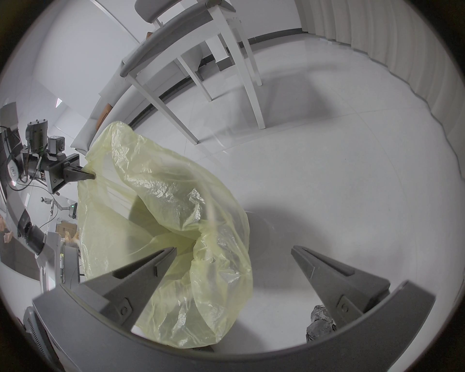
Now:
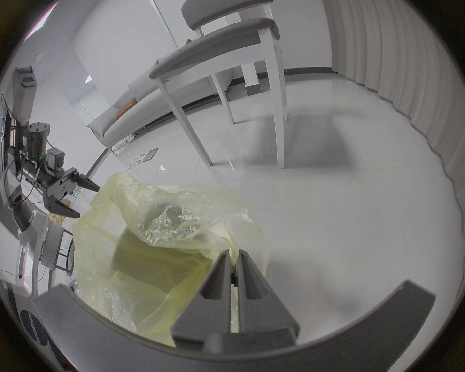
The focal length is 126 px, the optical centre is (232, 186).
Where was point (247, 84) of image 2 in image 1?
[217, 60]
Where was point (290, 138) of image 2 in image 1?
[267, 101]
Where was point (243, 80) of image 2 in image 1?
[212, 57]
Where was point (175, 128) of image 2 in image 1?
[157, 119]
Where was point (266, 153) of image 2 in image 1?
[247, 119]
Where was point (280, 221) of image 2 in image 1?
[270, 175]
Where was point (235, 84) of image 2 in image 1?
[206, 63]
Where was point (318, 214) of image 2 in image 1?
[304, 162]
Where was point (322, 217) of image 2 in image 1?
[308, 164]
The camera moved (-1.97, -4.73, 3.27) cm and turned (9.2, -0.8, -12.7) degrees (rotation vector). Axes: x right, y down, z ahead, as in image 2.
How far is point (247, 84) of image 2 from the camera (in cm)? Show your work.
Match in image 1: (217, 60)
Lens distortion: too large to triangulate
Estimated depth ≈ 99.0 cm
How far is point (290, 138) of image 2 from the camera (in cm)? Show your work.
Match in image 1: (267, 101)
Lens distortion: too large to triangulate
Estimated depth ≈ 53.2 cm
